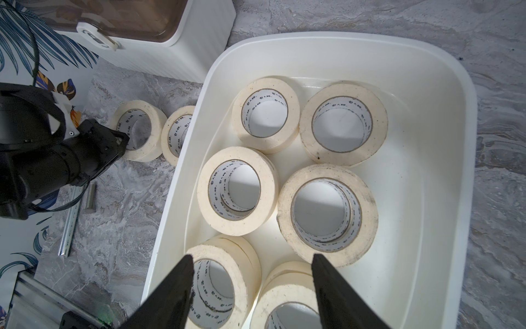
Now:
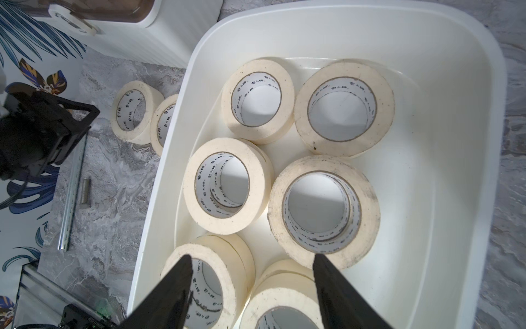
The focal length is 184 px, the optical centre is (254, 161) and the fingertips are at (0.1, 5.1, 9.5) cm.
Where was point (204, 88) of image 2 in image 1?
[217, 102]
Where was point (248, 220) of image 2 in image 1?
[259, 222]
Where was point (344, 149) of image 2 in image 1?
[345, 159]
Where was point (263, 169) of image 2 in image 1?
[273, 175]
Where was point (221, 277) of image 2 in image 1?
[233, 276]
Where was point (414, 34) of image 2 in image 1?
[402, 64]
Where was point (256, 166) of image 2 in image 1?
[267, 172]
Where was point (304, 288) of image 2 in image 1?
[311, 285]
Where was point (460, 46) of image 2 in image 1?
[439, 75]
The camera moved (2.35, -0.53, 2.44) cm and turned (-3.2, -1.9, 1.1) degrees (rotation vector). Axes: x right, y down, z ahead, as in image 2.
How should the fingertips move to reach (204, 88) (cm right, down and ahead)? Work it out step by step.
Match in image 1: (217, 102)
Lens distortion: small
Without the rotation = (217, 102) rotated by (3.2, 1.9, -1.1) degrees = (221, 92)
Shift in x = 221 - 204 = 17 px
Pixels from centre = 221 - 254 = -33 px
Depth = (focal length * move right - pixels from centre * move ahead) / shift = (184 * 2.35 - (-33) * 2.44) / 17 = (432.4 - (-80.52)) / 17 = 512.92 / 17 = 30.2 cm
Right of the camera: about -8.2 cm
Down from the camera: about -11.0 cm
Offset = (right, down, depth) - fingertips = (-8.2, -11.0, 30.2) - (0.1, 5.1, 9.5) = (-8.3, -16.1, 20.7) cm
If I closed now, would that point be between the fingertips? no
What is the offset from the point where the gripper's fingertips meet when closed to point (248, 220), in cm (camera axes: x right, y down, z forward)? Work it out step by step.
Match in image 1: (259, 222)
Lens distortion: small
Without the rotation = (259, 222) rotated by (3.2, 1.9, -1.1) degrees = (266, 211)
Shift in x = 266 - 248 = 18 px
Pixels from centre = 266 - 254 = 12 px
Depth = (focal length * move right - pixels from centre * move ahead) / shift = (184 * 2.35 - 12 * 2.44) / 18 = (432.4 - 29.28) / 18 = 403.12 / 18 = 22.4 cm
Right of the camera: about -0.8 cm
Down from the camera: about 6.8 cm
Offset = (right, down, depth) - fingertips = (-0.8, 6.8, 22.4) - (0.1, 5.1, 9.5) = (-0.9, 1.7, 12.9) cm
If I closed now, would that point be between the fingertips? no
